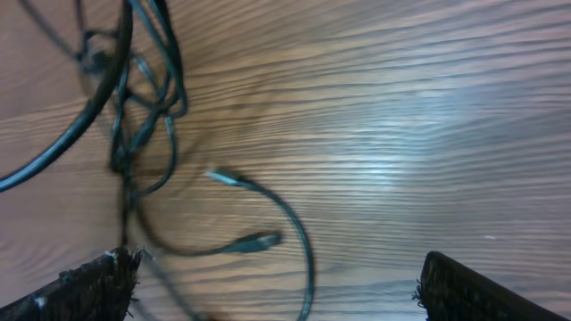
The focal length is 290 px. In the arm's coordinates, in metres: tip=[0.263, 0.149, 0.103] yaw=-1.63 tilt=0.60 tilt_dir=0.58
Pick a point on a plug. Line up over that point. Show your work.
Plug: pixel (254, 243)
Where the gripper would land: (345, 216)
Gap right in the picture ~ -0.071 m
Gap up in the picture ~ -0.026 m
Picture right, in the arm's axes = (cos(yaw), sin(yaw)) = (cos(-1.63), sin(-1.63)) = (-0.059, -0.998)
Picture up, in the arm's axes = (-sin(yaw), cos(yaw)) = (0.998, -0.059)
Move = gap right * picture right + gap up * picture up = -0.071 * (-0.059, -0.998) + (-0.026) * (0.998, -0.059) = (-0.022, 0.072) m
New position = tip + move = (0.263, 0.149) + (-0.022, 0.072) = (0.241, 0.221) m
Length of the move = sqrt((-0.022)**2 + 0.072**2) = 0.075 m
Lined up before the move (within 0.02 m)? 0.075 >= 0.02, so no
